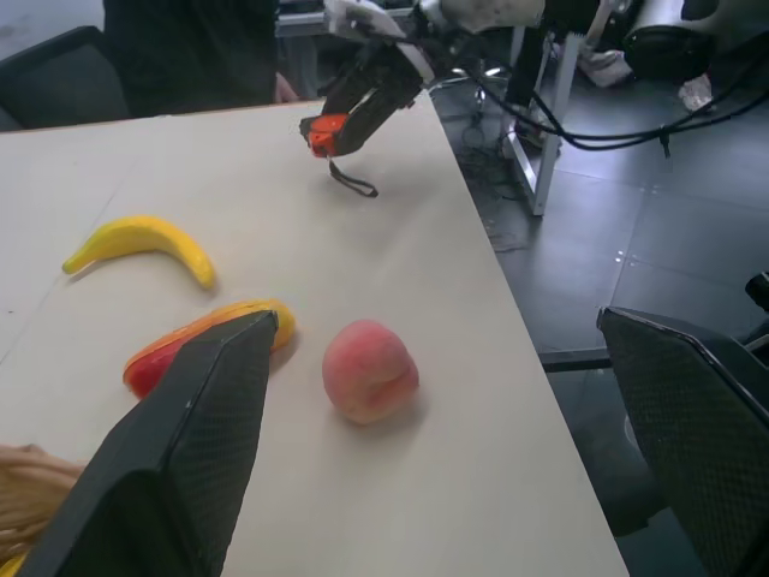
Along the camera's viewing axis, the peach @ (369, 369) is 26.5 cm out.
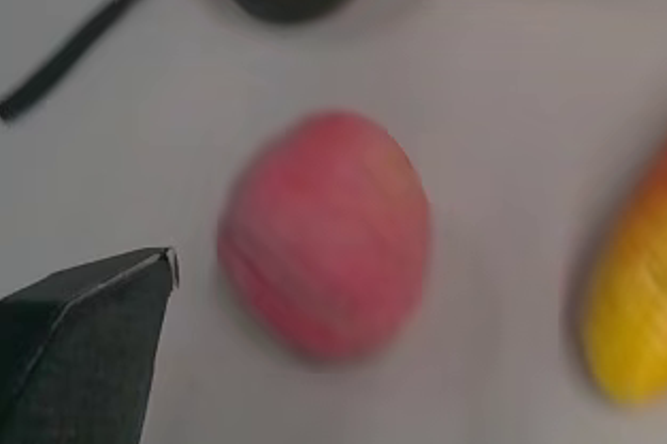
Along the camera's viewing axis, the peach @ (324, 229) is 21.9 cm out.
